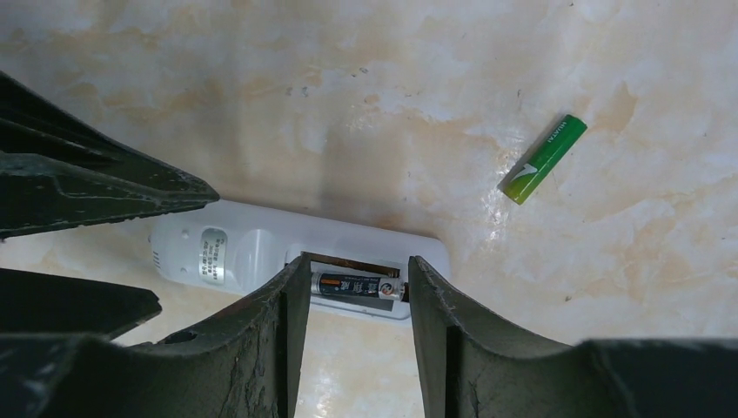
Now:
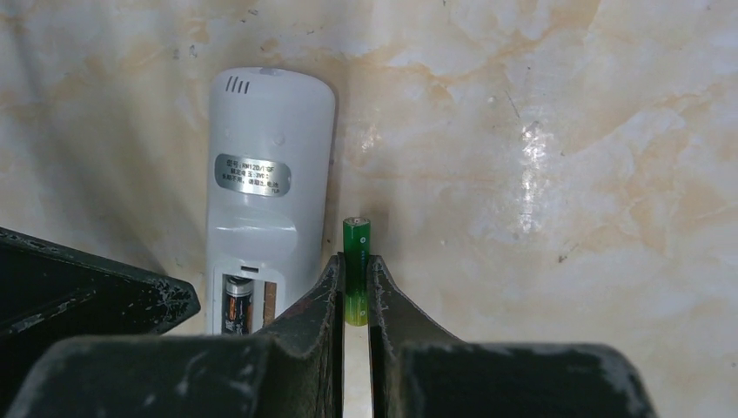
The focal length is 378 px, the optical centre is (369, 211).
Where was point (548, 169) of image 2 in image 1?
[571, 230]
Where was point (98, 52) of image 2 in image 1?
[219, 77]
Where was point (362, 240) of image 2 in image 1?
moved
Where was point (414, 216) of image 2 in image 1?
[462, 251]
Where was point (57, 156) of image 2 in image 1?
[162, 156]
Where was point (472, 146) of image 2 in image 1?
[517, 205]
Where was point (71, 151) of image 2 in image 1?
[176, 153]
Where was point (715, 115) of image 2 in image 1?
[696, 210]
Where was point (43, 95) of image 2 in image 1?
[161, 103]
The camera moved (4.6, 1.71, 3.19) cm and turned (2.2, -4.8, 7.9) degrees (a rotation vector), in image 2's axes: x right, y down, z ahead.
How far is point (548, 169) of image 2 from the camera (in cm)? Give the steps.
In image 1: (571, 230)
Lens distortion: small
Without the rotation = (571, 230) rotated by (-2.2, 4.8, -7.9) degrees = (616, 214)
Shift in x = 616 - 548 = 68 px
Pixels from centre = 616 - 369 = 247 px
Depth = (focal length × move right - pixels from centre × move ahead) / shift = (378 × 4.6 - 247 × 3.19) / 68 = (1738.8 - 787.93) / 68 = 950.87 / 68 = 14.0 cm
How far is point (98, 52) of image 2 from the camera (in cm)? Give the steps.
In image 1: (219, 77)
Lens distortion: small
Without the rotation = (219, 77) rotated by (-2.2, 4.8, -7.9) degrees = (241, 116)
Shift in x = 241 - 98 = 143 px
Pixels from centre = 241 - 369 = -128 px
Depth = (focal length × move right - pixels from centre × move ahead) / shift = (378 × 4.6 - (-128) × 3.19) / 143 = (1738.8 - (-408.32)) / 143 = 2147.12 / 143 = 15.0 cm
